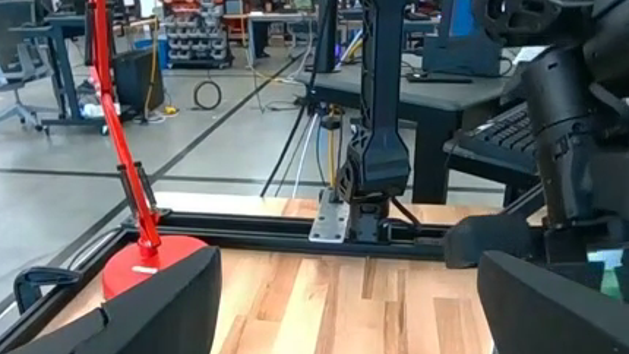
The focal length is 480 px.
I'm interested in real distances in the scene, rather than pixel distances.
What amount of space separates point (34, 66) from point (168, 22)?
1806mm

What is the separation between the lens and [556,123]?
0.982 feet

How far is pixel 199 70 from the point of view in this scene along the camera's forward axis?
582.5 cm

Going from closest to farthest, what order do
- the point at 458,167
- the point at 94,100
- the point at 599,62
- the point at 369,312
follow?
1. the point at 599,62
2. the point at 369,312
3. the point at 458,167
4. the point at 94,100

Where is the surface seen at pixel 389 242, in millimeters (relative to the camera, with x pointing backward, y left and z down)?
(-672, -106, 92)

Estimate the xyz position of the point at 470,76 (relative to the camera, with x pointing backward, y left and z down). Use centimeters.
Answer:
(-109.4, -35.7, -23.0)

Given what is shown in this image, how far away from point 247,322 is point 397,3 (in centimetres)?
40.4

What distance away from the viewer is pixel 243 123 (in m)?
4.27

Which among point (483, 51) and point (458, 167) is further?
point (483, 51)

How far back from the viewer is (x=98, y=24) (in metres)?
0.57

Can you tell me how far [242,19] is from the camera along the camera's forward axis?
18.517ft

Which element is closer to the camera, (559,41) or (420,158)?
(559,41)

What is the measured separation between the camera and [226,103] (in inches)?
191.37

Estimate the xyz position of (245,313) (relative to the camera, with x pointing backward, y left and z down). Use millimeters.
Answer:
(-557, 83, 162)

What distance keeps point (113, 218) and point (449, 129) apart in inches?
86.55

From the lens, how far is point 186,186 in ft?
9.87

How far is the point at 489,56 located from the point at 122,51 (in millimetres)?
4195

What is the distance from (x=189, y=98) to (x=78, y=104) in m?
1.21

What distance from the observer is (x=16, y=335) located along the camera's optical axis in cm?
50.8

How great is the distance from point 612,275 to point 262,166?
309.9cm

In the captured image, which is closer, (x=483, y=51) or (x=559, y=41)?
(x=559, y=41)

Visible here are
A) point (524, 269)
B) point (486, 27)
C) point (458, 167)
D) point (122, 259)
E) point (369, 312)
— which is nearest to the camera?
point (524, 269)

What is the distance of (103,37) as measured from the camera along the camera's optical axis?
0.58 meters
